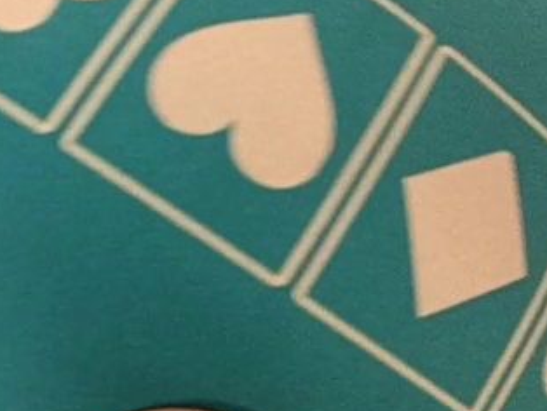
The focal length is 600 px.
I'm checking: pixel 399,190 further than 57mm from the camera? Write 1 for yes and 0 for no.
1
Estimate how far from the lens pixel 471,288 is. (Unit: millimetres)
106mm
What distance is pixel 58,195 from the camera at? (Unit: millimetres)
91mm
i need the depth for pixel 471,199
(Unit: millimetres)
107mm
